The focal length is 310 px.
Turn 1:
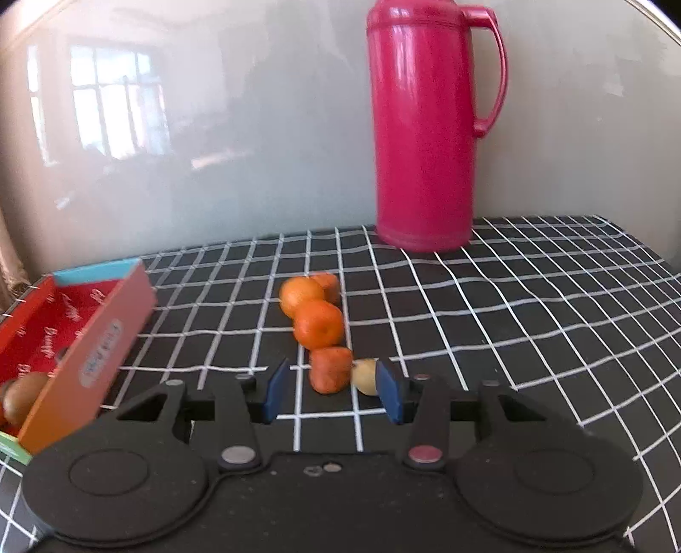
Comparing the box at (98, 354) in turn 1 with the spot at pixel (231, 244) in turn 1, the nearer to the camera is the box at (98, 354) in turn 1.
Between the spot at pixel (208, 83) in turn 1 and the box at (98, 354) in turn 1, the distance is 374 millimeters.
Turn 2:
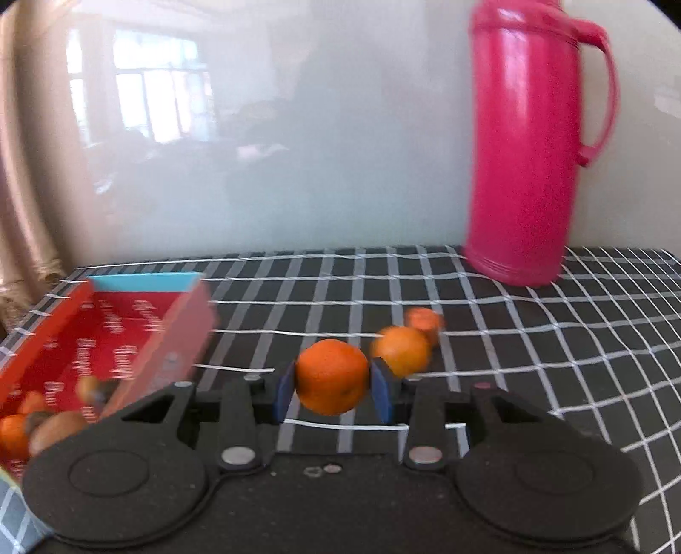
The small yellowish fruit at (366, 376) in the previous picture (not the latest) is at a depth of 199 millimeters.
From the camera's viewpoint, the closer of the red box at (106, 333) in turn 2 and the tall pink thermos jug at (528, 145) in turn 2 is the tall pink thermos jug.
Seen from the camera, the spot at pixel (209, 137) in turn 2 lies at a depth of 371 millimeters.
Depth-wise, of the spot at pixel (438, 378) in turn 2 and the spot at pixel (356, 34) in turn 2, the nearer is the spot at pixel (438, 378) in turn 2.
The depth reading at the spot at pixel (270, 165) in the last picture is 386 millimeters.
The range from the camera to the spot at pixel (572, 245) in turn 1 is 363 millimeters.
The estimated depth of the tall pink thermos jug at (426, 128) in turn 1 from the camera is 304 millimeters.
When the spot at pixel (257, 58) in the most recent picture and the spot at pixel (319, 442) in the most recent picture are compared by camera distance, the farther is the spot at pixel (257, 58) in the most recent picture.
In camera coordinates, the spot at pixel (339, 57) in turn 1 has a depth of 346 millimeters.
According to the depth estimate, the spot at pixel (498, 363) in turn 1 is 216 millimeters from the camera.
